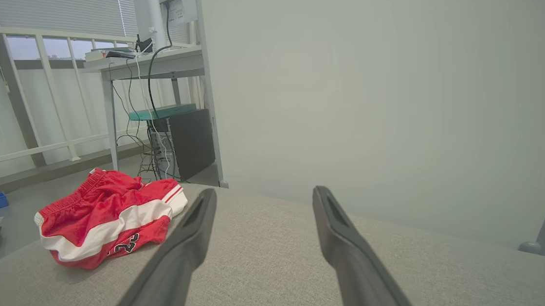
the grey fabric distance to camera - 27 centimeters
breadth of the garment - 25 centimeters
